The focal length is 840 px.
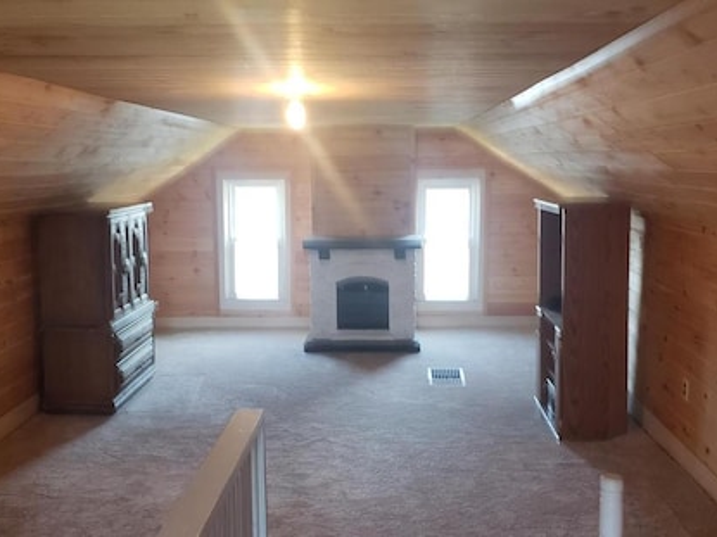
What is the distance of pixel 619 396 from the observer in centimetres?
514

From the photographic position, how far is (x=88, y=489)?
4.38 m

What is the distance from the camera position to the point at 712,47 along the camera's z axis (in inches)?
80.7

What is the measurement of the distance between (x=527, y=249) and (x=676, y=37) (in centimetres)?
645

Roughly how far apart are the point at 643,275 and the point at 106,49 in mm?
3959

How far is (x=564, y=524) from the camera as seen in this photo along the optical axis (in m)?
3.93

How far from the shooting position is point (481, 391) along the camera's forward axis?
20.5 feet

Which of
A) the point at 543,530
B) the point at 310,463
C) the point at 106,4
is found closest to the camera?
the point at 106,4

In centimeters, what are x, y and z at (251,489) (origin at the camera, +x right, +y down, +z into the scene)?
(-32, 66, 252)

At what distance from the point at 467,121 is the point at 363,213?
150cm

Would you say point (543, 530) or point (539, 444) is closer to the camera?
point (543, 530)

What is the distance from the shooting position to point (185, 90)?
383 centimetres

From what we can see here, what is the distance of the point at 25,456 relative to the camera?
4884 mm

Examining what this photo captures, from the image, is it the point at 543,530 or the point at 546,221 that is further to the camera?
the point at 546,221

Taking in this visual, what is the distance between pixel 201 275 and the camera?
8599mm

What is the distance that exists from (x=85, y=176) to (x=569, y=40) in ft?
12.3

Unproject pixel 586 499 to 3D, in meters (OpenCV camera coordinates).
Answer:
(1.14, 1.16, 4.21)

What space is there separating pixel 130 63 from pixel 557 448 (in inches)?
132

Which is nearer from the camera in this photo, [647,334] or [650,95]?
[650,95]

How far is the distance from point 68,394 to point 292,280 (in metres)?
3.30

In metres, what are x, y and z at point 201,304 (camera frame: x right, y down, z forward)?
(-1.63, 0.37, 8.65)

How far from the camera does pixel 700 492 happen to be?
429 centimetres

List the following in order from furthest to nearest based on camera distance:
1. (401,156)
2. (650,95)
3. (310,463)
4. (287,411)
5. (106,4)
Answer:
(401,156) > (287,411) > (310,463) > (650,95) > (106,4)
